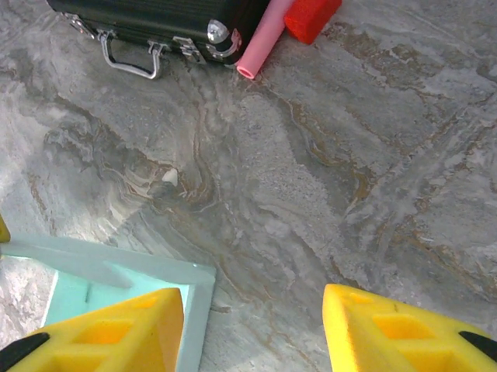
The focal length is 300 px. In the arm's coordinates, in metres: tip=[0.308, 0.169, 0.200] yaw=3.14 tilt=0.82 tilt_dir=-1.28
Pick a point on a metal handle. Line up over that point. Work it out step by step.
Metal handle: pixel (132, 62)
Going straight down, the gripper lands at: (317, 294)
Error right in the picture ≈ -0.218 m
Error up in the picture ≈ 0.299 m
Picture right, in the arm's axes = (cos(yaw), sin(yaw)) = (cos(3.14), sin(3.14)) = (-1.000, 0.002)
Picture up, in the arm's axes = (-sin(yaw), cos(yaw)) = (-0.002, -1.000)
Move = error right × picture right + error up × picture up = -0.218 × (-1.000, 0.002) + 0.299 × (-0.002, -1.000) = (0.217, -0.299) m
Target = tip + move = (0.308, 0.169) + (0.217, -0.299) = (0.525, -0.130) m
Distance to move = √(0.217² + (-0.299)²) = 0.369 m
Lined up before moving (within 0.02 m)? 0.369 ≥ 0.02, so no
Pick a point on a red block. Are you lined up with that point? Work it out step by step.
Red block: pixel (310, 15)
Going straight down, the gripper lands at: (317, 294)
Error right in the picture ≈ 0.022 m (as if seen from straight overhead; perspective puts the point's pixel left of the landing spot)
Error up in the picture ≈ 0.262 m
Picture right, in the arm's axes = (cos(yaw), sin(yaw)) = (cos(3.14), sin(3.14)) = (-1.000, 0.002)
Picture up, in the arm's axes = (-sin(yaw), cos(yaw)) = (-0.002, -1.000)
Move = error right × picture right + error up × picture up = 0.022 × (-1.000, 0.002) + 0.262 × (-0.002, -1.000) = (-0.023, -0.262) m
Target = tip + move = (0.308, 0.169) + (-0.023, -0.262) = (0.285, -0.093) m
Distance to move = √((-0.023)² + (-0.262)²) = 0.263 m
Lined up (within 0.02 m)? 0.263 ≥ 0.02, so no
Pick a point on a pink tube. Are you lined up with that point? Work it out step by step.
Pink tube: pixel (264, 39)
Going straight down, the gripper lands at: (317, 294)
Error right in the picture ≈ -0.028 m
Error up in the picture ≈ 0.255 m
Picture right, in the arm's axes = (cos(yaw), sin(yaw)) = (cos(3.14), sin(3.14)) = (-1.000, 0.002)
Picture up, in the arm's axes = (-sin(yaw), cos(yaw)) = (-0.002, -1.000)
Move = error right × picture right + error up × picture up = -0.028 × (-1.000, 0.002) + 0.255 × (-0.002, -1.000) = (0.027, -0.255) m
Target = tip + move = (0.308, 0.169) + (0.027, -0.255) = (0.335, -0.086) m
Distance to move = √(0.027² + (-0.255)²) = 0.256 m
Lined up (within 0.02 m)? 0.256 ≥ 0.02, so no
